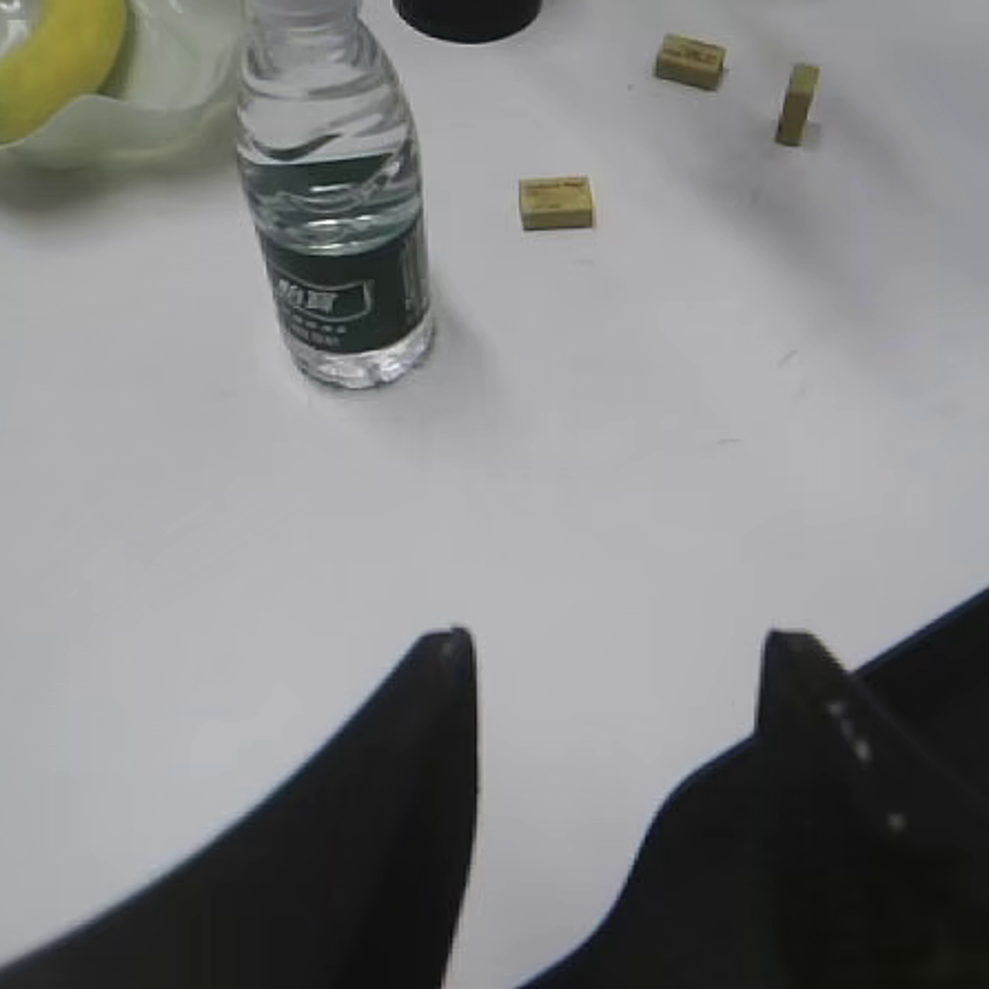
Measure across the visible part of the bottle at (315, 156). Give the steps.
Real size ~ 5.7 cm
Edges: (237, 163), (418, 148)
Apparent size = sqrt((418 - 237)**2 + (163 - 148)**2) = 182 px
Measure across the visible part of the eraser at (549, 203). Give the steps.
Real size ~ 3.2 cm
Edges: (519, 205), (592, 202)
Apparent size = sqrt((592 - 519)**2 + (205 - 202)**2) = 73 px
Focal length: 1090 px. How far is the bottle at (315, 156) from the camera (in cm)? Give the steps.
Depth = focal length * real size / apparent size = 1090 * 5.7 / 182 = 34.1 cm
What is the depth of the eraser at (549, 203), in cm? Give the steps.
Depth = focal length * real size / apparent size = 1090 * 3.2 / 73 = 47.8 cm
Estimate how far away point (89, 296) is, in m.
0.44
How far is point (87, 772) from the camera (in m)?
0.34
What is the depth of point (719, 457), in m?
0.42
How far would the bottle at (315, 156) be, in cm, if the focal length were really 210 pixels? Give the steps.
Depth = focal length * real size / apparent size = 210 * 5.7 / 182 = 6.6 cm
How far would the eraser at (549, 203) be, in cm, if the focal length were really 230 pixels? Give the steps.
Depth = focal length * real size / apparent size = 230 * 3.2 / 73 = 10.1 cm
